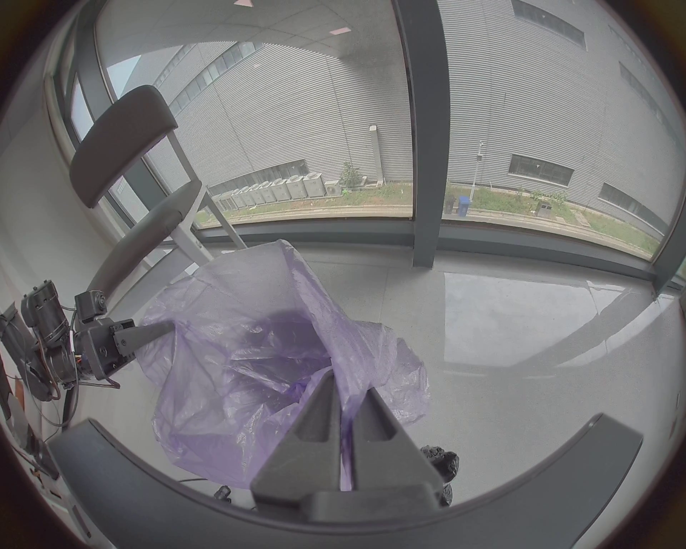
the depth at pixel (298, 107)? 431 mm
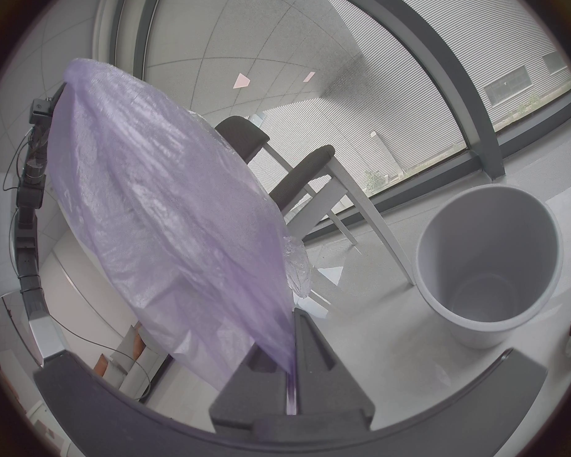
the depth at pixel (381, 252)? 555 mm
